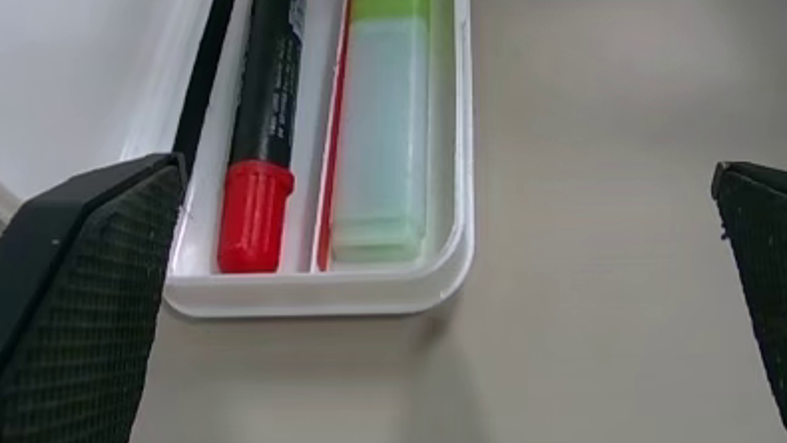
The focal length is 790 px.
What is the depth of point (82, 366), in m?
0.071
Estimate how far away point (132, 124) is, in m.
0.221
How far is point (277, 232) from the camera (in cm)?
21.4
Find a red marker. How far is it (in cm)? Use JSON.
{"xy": [262, 180], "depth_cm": 21.9}
